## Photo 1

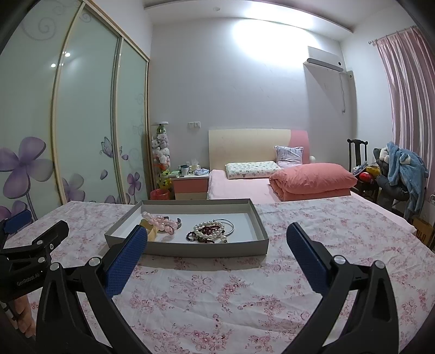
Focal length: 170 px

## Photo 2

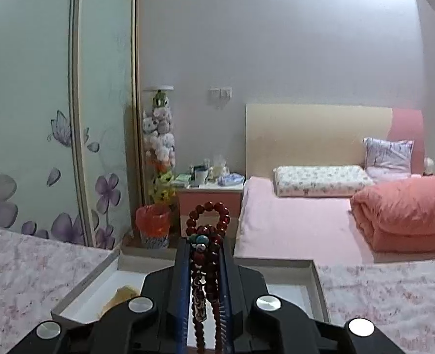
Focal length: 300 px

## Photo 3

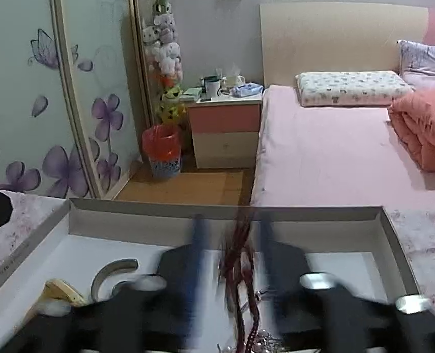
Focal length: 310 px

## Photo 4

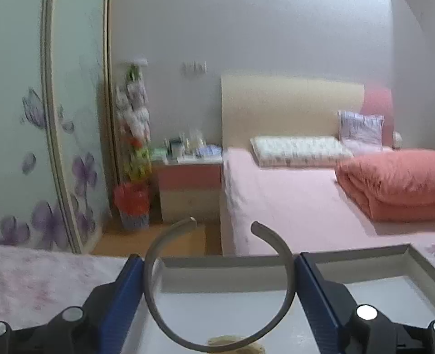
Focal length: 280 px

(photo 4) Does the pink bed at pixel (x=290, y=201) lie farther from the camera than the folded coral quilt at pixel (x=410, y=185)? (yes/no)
yes

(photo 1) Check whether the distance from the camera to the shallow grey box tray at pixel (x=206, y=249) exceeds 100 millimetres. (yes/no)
yes

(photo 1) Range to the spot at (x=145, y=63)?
1888 millimetres

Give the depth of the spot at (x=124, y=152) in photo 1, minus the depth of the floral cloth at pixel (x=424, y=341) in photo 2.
1340 millimetres

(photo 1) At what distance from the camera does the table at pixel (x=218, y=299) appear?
183 millimetres

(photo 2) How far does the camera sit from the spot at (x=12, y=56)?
1017 millimetres

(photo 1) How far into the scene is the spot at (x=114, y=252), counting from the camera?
69 millimetres

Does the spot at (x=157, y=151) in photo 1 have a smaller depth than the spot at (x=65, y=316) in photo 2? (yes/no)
no

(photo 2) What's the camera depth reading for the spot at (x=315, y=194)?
1799 millimetres

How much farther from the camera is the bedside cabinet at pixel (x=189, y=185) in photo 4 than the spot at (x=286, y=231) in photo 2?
537 millimetres

